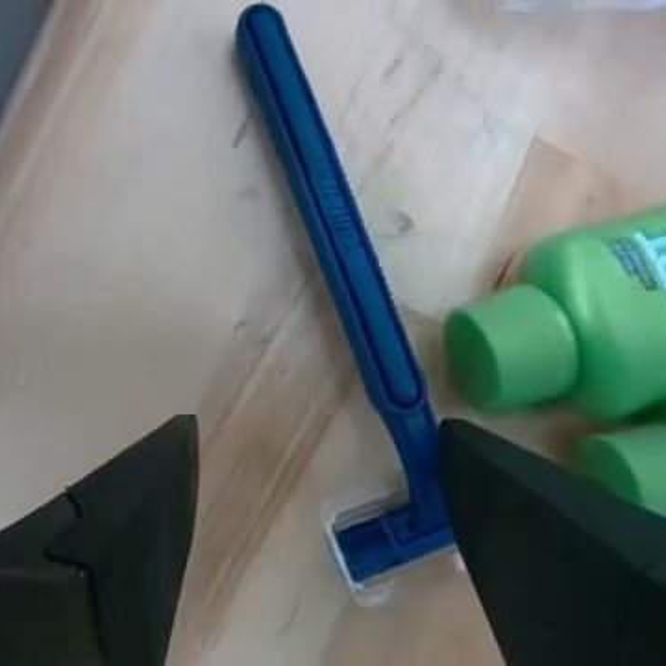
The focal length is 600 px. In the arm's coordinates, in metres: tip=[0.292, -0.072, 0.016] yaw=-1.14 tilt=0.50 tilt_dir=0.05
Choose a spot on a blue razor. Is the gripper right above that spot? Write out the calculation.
Blue razor: pixel (382, 537)
Going straight down, the gripper lands at: (305, 439)
Gap right in the image ≈ 0.014 m
Gap up in the image ≈ -0.018 m
Image right, in the arm's axes = (cos(yaw), sin(yaw)) = (cos(-1.14), sin(-1.14)) = (0.418, -0.909)
Image up, in the arm's axes = (-sin(yaw), cos(yaw)) = (0.909, 0.418)
Move = gap right · image right + gap up · image up = 0.014 · (0.418, -0.909) + (-0.018) · (0.909, 0.418) = (-0.011, -0.020) m
Target = tip + move = (0.292, -0.072) + (-0.011, -0.020) = (0.281, -0.092) m
Length of the move = √((-0.011)² + (-0.020)²) = 0.023 m
Lined up (within 0.02 m)? 0.023 ≥ 0.02, so no
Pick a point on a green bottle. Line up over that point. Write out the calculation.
Green bottle: pixel (665, 296)
Going straight down, the gripper lands at: (305, 439)
Gap right in the image ≈ 0.057 m
Gap up in the image ≈ 0.026 m
Image right, in the arm's axes = (cos(yaw), sin(yaw)) = (cos(-1.14), sin(-1.14)) = (0.418, -0.909)
Image up, in the arm's axes = (-sin(yaw), cos(yaw)) = (0.909, 0.418)
Move = gap right · image right + gap up · image up = 0.057 · (0.418, -0.909) + 0.026 · (0.909, 0.418) = (0.047, -0.041) m
Target = tip + move = (0.292, -0.072) + (0.047, -0.041) = (0.339, -0.113) m
Length of the move = √(0.047² + (-0.041)²) = 0.062 m
Lined up before moving (within 0.02 m)? 0.062 ≥ 0.02, so no
